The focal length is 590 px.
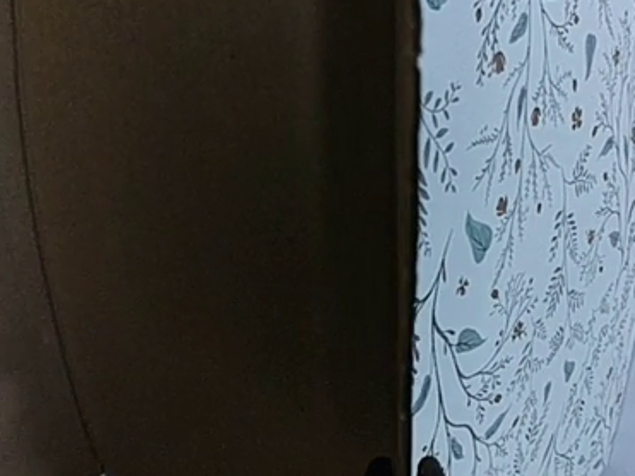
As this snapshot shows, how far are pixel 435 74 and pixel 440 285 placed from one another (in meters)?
0.102

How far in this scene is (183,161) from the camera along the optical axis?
0.428 ft

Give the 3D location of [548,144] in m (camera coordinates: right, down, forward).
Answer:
(0.137, -0.054, 0.324)

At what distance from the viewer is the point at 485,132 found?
275mm

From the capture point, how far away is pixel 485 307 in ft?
1.034

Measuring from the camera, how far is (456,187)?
0.268 metres

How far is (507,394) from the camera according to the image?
0.368 metres

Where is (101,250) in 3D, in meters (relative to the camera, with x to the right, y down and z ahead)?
(-0.055, 0.004, 0.144)

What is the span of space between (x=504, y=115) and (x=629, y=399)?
0.513 meters

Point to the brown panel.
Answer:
(189, 168)

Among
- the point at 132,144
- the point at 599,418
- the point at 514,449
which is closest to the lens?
the point at 132,144

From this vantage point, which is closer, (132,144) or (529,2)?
(132,144)

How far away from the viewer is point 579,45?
32.7 centimetres

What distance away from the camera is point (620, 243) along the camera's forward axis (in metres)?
0.469

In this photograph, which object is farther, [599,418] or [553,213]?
[599,418]

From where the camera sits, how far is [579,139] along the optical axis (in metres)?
0.356

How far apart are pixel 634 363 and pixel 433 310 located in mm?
463

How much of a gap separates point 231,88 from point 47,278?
0.251 feet
